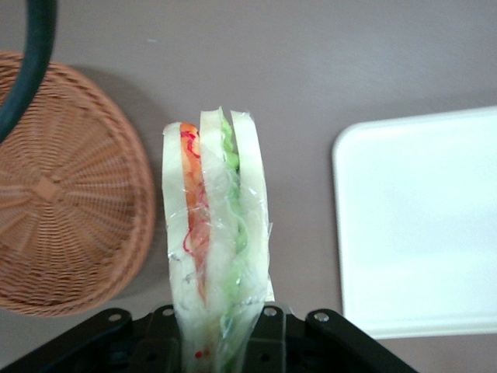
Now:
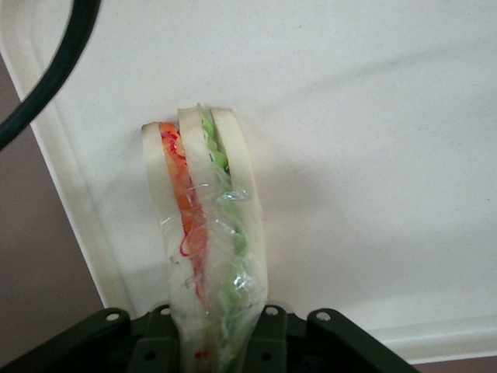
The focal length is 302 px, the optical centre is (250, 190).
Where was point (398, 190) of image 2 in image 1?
out of view
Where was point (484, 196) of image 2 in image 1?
out of view
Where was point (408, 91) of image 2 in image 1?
out of view
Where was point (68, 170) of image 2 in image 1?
[341, 213]
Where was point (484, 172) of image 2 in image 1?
out of view
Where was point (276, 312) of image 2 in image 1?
on the gripper
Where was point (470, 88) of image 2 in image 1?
out of view
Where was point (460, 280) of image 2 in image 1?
out of view
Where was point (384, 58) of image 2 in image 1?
out of view
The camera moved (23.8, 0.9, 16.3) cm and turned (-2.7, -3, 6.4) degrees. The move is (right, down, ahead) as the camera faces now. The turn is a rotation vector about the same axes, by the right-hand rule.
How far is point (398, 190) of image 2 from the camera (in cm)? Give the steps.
Same point in image 1: out of view, so can't triangulate
Estimated depth ~ 17.0 cm
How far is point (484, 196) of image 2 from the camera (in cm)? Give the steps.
Same point in image 1: out of view, so can't triangulate
Estimated depth ~ 16.6 cm
